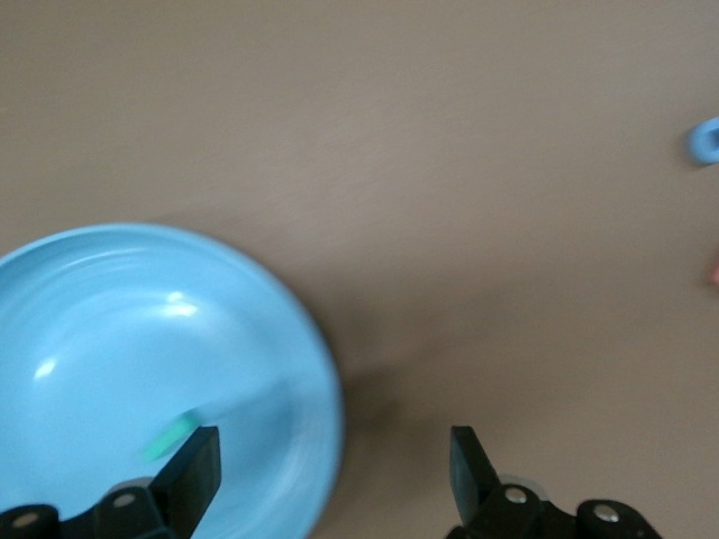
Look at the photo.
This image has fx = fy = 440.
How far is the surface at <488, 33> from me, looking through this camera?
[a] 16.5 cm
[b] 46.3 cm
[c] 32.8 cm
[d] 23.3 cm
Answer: [d]
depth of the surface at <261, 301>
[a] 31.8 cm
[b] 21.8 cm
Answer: [b]
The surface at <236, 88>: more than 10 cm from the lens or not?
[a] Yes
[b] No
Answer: [a]
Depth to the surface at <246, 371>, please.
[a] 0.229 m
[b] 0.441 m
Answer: [a]
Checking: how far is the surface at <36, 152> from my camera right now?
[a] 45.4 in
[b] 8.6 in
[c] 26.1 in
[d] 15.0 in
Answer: [b]
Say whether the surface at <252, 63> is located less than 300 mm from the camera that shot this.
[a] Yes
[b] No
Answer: [a]
